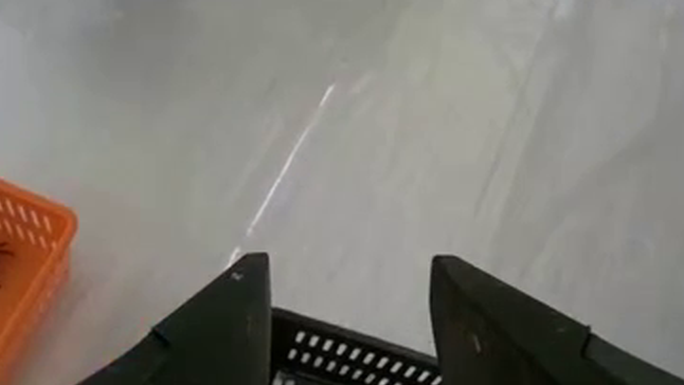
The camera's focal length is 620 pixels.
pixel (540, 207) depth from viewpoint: 0.389 meters
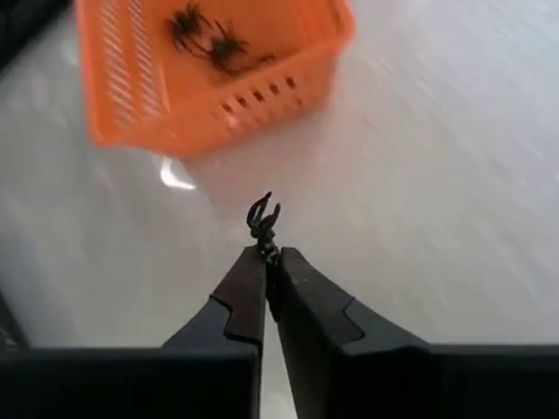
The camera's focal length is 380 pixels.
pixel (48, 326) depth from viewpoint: 0.196 meters
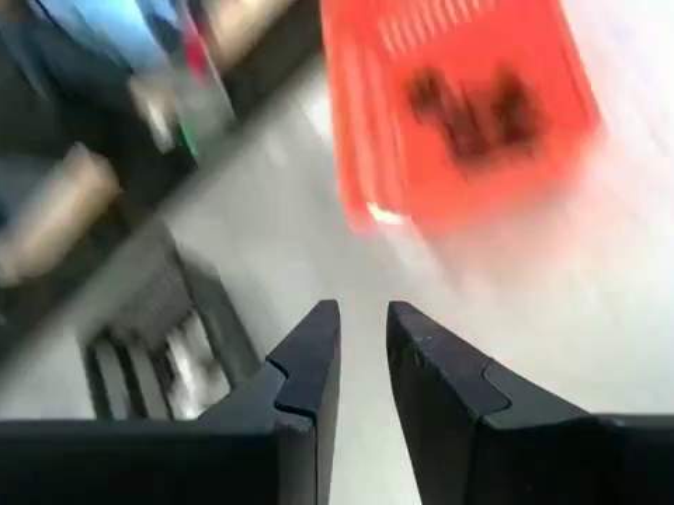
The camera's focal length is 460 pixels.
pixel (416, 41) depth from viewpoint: 0.292 meters
